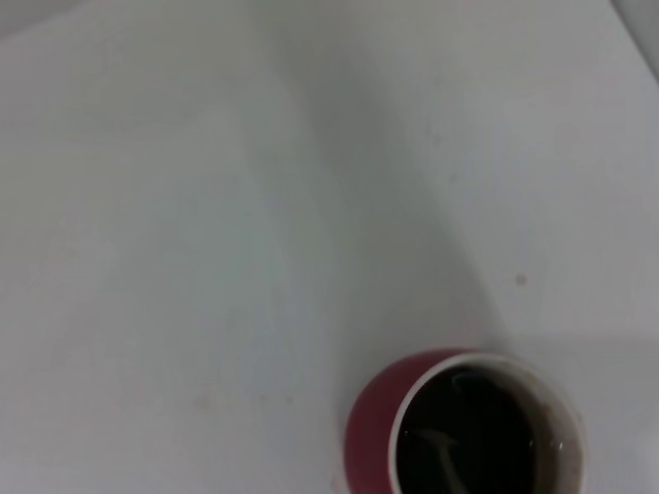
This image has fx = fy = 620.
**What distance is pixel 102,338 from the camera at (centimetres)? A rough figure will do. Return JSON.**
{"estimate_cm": 31}

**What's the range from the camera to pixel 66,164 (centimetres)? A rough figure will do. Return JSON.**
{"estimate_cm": 33}

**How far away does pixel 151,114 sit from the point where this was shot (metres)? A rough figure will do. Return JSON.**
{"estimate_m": 0.34}

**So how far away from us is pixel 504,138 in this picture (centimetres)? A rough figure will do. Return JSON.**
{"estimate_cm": 37}

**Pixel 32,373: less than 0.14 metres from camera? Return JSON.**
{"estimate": false}

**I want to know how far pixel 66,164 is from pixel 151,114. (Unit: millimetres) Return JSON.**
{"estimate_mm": 52}

